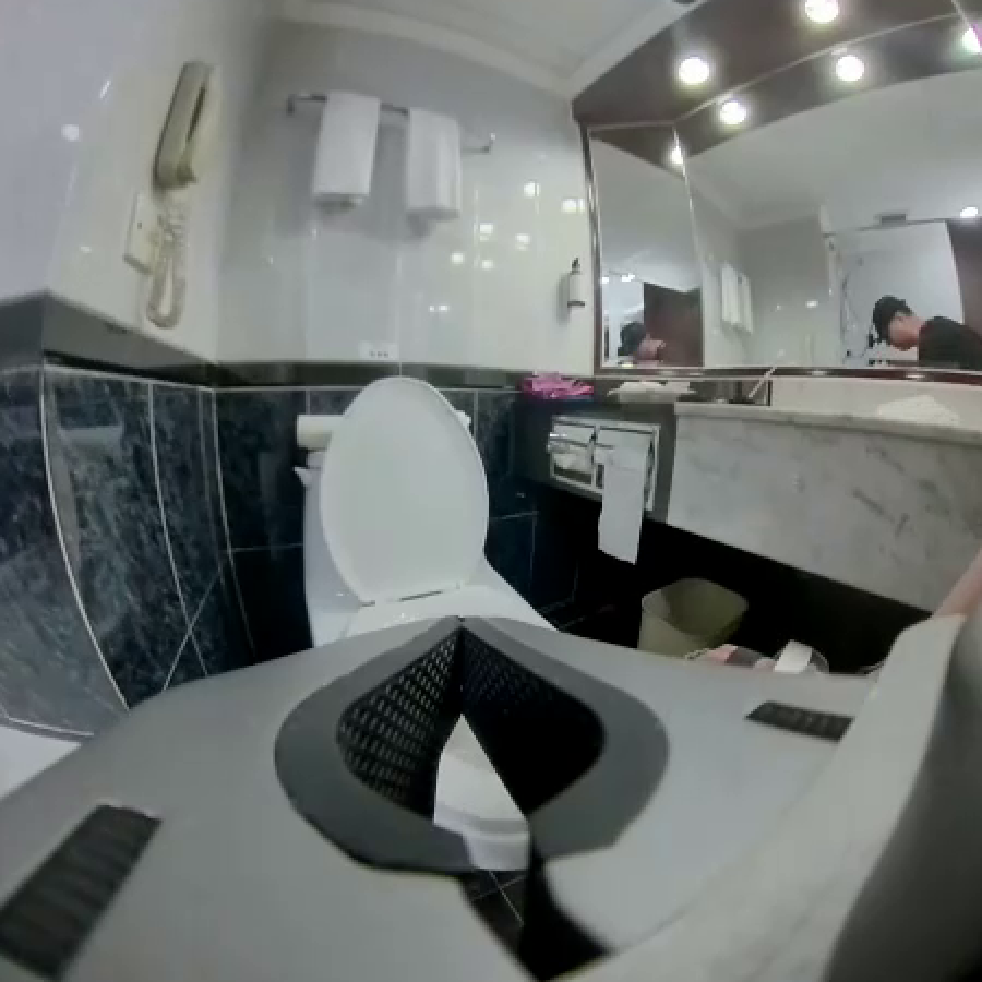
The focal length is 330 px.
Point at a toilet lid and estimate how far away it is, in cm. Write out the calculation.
Location: (402, 470)
Edges: (322, 503), (482, 471)
Apparent size = sqrt((482 - 322)**2 + (503 - 471)**2) = 163 px
Actual size ~ 34.1 cm
Distance from the camera = focal length * actual size / apparent size = 330 * 34.1 / 163 = 69.0 cm
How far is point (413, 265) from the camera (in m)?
0.822
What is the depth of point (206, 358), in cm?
60.5
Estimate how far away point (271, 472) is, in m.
0.759
